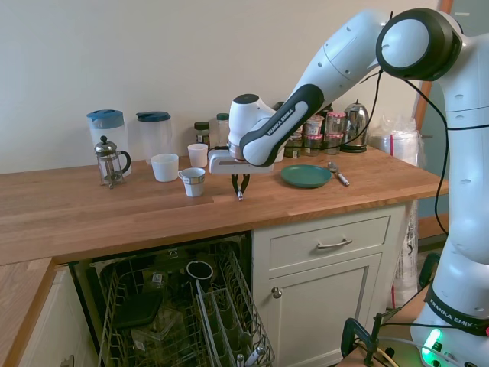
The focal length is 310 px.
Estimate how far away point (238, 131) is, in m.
0.83
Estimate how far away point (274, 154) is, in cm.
73.8
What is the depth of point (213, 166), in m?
0.93
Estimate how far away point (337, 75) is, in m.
0.62
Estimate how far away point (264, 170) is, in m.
0.96
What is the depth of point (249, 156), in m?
0.75
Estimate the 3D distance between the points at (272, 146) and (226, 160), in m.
0.24
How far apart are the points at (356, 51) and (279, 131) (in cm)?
22.2
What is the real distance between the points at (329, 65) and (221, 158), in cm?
41.8
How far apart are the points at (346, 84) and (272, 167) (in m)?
0.37
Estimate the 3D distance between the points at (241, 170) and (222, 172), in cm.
6.0
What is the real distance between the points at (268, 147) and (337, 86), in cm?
20.0
